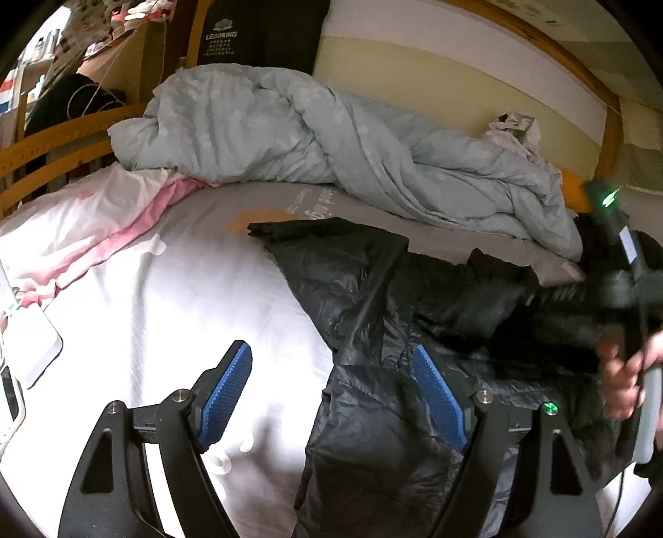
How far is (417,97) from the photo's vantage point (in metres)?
0.749

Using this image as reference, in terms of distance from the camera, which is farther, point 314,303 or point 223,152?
point 223,152

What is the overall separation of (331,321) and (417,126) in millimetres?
622

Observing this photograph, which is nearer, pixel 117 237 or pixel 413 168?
pixel 117 237

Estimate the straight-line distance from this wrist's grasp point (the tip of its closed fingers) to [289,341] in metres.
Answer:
0.123

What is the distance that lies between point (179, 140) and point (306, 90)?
0.325m

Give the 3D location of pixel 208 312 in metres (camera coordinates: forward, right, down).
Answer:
(0.252, -0.131, 0.039)

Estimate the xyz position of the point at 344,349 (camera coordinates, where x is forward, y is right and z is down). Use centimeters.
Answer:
(19.8, 1.2, 5.8)

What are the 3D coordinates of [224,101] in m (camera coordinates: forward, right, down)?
(0.486, -0.263, -0.439)

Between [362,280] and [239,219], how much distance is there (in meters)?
0.287

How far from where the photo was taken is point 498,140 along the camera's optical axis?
2.161ft

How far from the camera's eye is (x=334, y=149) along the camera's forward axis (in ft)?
1.748

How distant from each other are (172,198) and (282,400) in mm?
484

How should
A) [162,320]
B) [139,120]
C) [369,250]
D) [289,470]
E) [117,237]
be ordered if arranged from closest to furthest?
[289,470] → [162,320] → [369,250] → [117,237] → [139,120]

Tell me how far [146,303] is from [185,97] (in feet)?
1.727

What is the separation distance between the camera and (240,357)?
101 mm

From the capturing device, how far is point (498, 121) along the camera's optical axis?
2.207 feet

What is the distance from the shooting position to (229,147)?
498mm

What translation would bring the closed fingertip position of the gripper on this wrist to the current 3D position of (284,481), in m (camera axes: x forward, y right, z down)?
(0.003, -0.031, 0.110)

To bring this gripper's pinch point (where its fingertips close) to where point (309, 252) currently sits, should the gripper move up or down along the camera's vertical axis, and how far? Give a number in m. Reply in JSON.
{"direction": "up", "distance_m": 0.063}

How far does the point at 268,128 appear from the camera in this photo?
0.515 meters

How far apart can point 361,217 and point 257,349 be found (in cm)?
38.4

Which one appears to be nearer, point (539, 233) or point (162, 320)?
point (162, 320)

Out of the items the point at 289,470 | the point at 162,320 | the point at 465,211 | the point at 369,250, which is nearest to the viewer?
the point at 289,470

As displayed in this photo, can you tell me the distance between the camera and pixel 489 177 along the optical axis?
55.5 centimetres

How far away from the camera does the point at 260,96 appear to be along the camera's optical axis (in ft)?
1.708

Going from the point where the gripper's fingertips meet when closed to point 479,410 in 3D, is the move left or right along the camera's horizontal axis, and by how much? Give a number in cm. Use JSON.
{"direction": "right", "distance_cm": 5.0}
